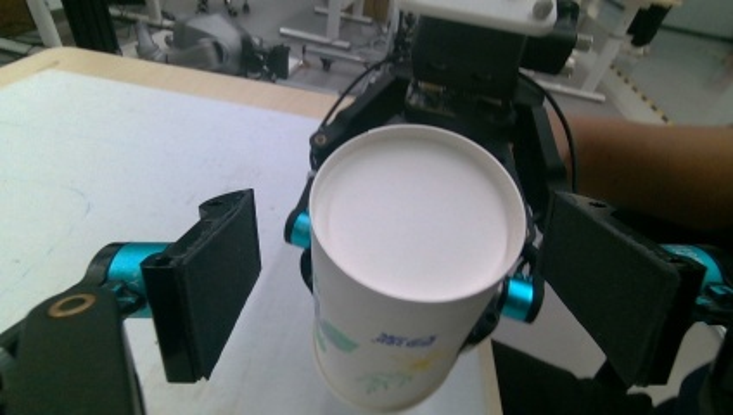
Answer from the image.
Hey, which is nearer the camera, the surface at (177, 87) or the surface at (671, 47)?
surface at (177, 87)

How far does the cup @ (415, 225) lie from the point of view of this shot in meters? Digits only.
0.08

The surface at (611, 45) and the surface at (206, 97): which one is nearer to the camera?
surface at (206, 97)

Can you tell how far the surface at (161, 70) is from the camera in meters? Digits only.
0.53

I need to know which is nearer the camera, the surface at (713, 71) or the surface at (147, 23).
surface at (147, 23)

